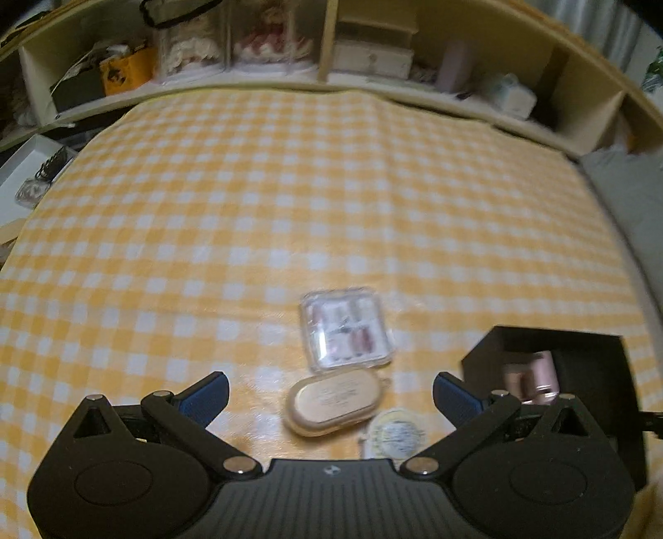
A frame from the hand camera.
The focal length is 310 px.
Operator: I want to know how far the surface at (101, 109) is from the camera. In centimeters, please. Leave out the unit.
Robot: 42.3
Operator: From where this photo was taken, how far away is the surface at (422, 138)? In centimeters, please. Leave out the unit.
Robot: 43.5
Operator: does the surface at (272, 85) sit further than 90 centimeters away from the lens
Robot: no
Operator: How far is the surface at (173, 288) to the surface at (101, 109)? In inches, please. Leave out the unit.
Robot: 21.8
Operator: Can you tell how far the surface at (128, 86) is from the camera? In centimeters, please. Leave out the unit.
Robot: 43.4
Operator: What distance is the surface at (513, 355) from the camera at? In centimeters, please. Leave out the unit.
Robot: 25.3
